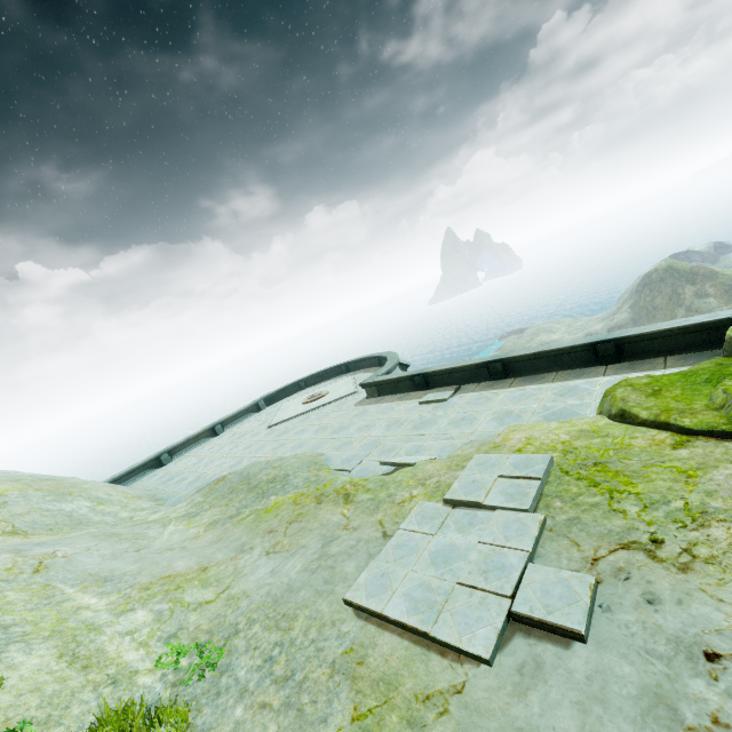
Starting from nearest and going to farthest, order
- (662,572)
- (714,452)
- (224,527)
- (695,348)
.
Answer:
(662,572)
(714,452)
(224,527)
(695,348)

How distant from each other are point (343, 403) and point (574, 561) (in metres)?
16.0

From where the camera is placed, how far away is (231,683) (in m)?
4.99

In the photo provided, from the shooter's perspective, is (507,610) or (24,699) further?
(24,699)

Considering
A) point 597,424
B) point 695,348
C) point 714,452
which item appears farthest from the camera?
point 695,348

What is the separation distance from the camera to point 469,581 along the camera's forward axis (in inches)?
197

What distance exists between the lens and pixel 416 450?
1099 centimetres

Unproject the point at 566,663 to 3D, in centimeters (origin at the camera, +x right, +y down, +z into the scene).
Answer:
(209, 310, 380)

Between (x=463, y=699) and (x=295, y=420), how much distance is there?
1764cm

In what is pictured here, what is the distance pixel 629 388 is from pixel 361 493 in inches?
255

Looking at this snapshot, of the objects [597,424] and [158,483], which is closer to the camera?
[597,424]

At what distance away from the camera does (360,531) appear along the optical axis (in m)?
7.33

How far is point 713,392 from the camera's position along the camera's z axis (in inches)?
269

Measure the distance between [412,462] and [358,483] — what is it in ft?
4.87

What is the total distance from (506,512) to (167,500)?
15029mm

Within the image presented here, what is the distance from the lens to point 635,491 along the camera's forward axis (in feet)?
18.4

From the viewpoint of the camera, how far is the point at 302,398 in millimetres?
25609

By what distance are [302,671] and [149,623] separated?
3.35 metres

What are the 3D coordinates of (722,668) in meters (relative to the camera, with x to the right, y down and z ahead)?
(3.21, 2.73, 3.30)

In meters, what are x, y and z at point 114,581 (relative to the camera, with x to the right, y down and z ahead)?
(-5.29, 4.54, 7.71)

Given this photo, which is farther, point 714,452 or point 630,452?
point 630,452

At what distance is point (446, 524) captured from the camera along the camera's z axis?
20.9ft

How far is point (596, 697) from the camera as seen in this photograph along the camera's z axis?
3.46 meters
